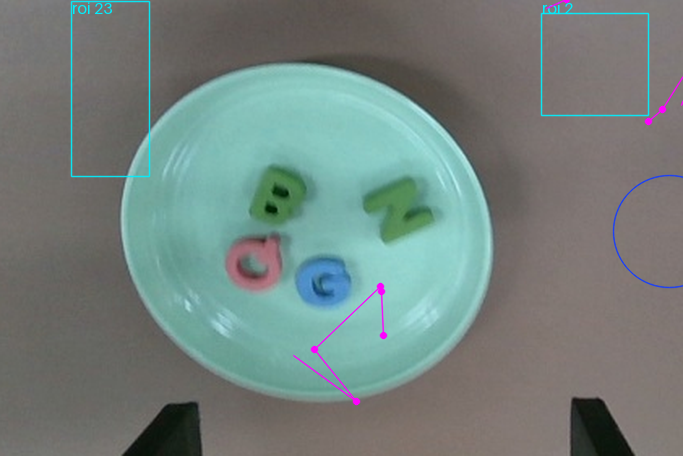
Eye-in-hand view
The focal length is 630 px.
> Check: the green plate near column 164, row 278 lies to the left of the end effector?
yes
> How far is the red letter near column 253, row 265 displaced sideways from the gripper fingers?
8.8 centimeters left
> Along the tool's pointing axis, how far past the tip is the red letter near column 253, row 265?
about 20.1 centimeters
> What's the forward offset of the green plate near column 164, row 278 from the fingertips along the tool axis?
about 19.2 centimeters
